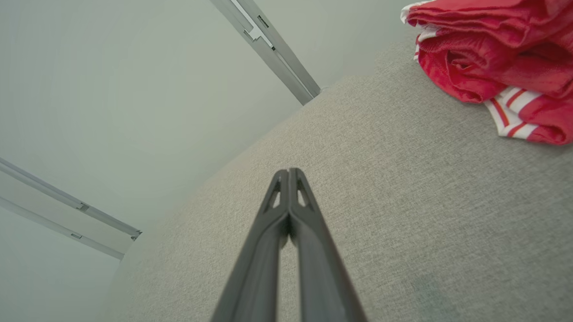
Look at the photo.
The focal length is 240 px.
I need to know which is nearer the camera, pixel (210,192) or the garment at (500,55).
The garment at (500,55)
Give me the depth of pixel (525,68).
16.2 centimeters
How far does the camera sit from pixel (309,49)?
64.9 centimeters
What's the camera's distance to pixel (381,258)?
17.9 centimeters
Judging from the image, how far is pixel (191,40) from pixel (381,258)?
67.1 centimeters
